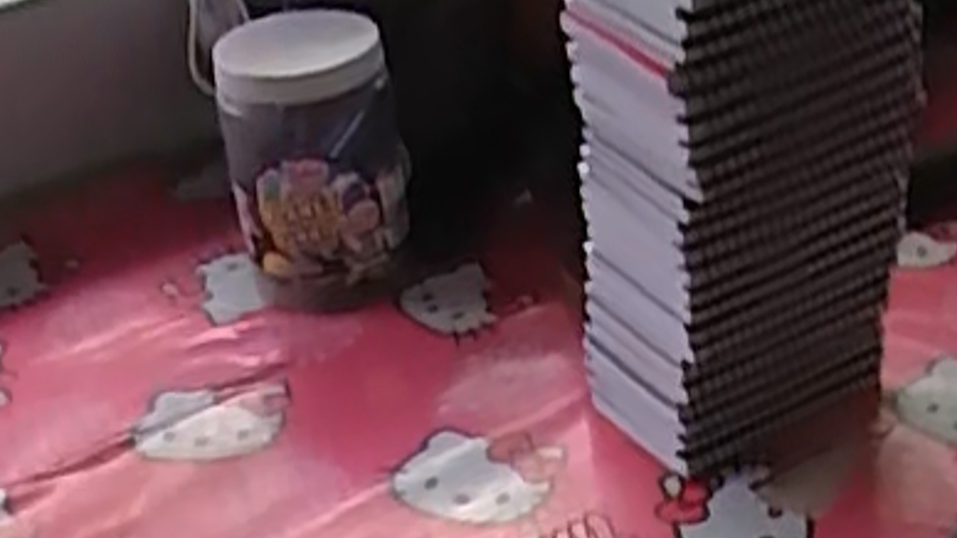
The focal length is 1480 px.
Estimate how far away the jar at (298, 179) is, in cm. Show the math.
Edge pixels: (282, 11), (348, 307)
True size ≈ 18.2 cm
Apparent size = √((348 − 282)² + (307 − 11)²) = 303 px
Depth = focal length × true size / apparent size = 1480 × 18.2 / 303 = 88.9 cm
